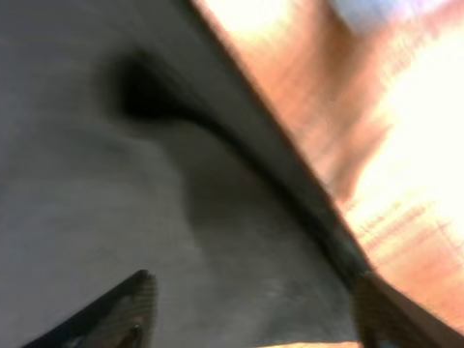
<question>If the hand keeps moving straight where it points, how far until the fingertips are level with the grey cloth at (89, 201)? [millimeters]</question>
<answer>37</answer>
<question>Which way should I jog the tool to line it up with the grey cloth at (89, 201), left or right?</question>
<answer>left</answer>
